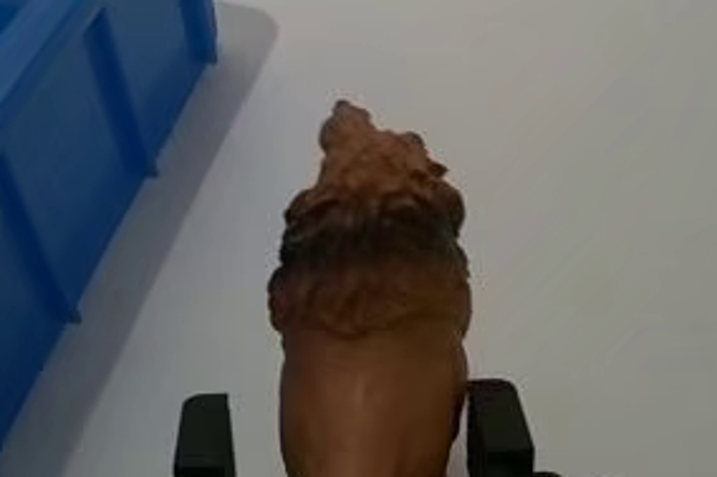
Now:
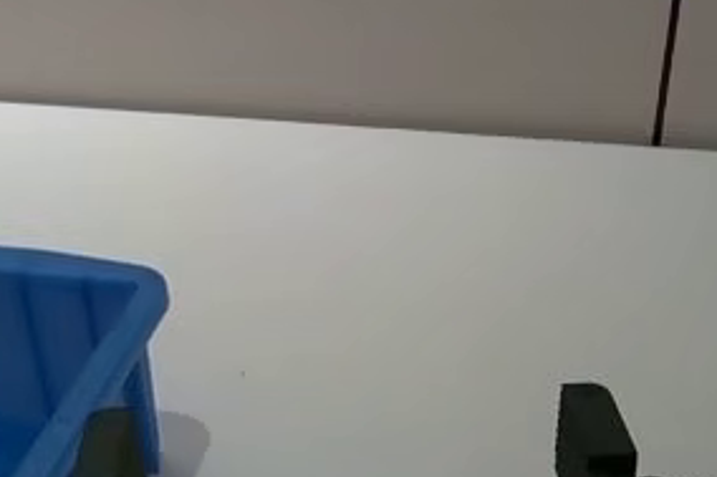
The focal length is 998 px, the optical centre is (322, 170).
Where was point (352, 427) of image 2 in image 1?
[449, 16]
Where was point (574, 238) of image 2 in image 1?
out of view
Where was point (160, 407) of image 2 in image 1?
out of view
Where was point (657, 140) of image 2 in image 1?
out of view
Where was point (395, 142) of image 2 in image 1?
out of view
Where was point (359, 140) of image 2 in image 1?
out of view
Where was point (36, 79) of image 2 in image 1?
out of view
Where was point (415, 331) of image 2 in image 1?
out of view
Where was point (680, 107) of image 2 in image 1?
out of view
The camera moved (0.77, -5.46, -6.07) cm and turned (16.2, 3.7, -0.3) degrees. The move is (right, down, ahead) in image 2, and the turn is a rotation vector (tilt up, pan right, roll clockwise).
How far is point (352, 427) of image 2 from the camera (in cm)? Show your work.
Match in image 1: (449, 16)
Lens distortion: small
Without the rotation = (449, 16) rotated by (-16.2, -3.7, 0.3) degrees = (383, 301)
Disparity in y = 301 - 427 = -126 px
Pixels from centre = 301 - 170 = 131 px
Depth = (focal length * move down - pixels from centre * move ahead) / disparity = (998 * (-5.46) - 131 * (-6.07)) / (-126) = (-5449.08 - (-795.17)) / (-126) = -4653.91 / (-126) = 36.9 cm
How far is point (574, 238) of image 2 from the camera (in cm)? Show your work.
Match in image 1: out of view, so can't triangulate
Depth ≈ 45.9 cm
